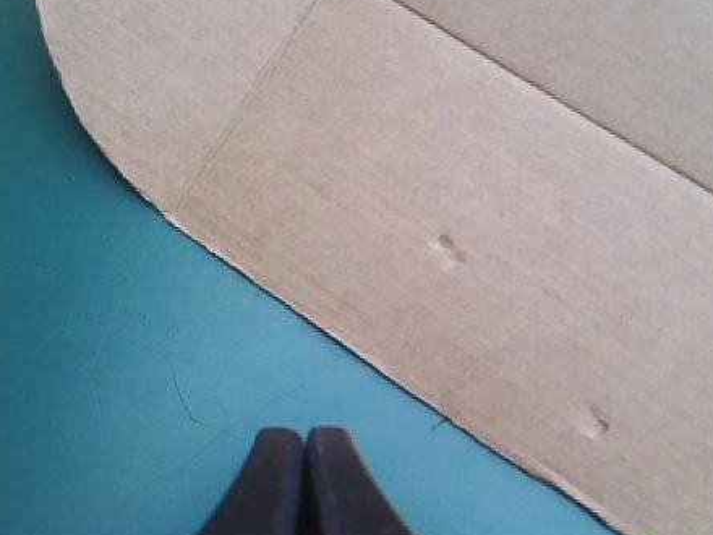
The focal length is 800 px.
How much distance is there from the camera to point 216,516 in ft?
0.298

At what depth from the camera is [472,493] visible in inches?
9.65

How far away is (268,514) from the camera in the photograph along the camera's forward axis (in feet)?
0.298

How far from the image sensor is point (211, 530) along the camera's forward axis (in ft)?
0.286
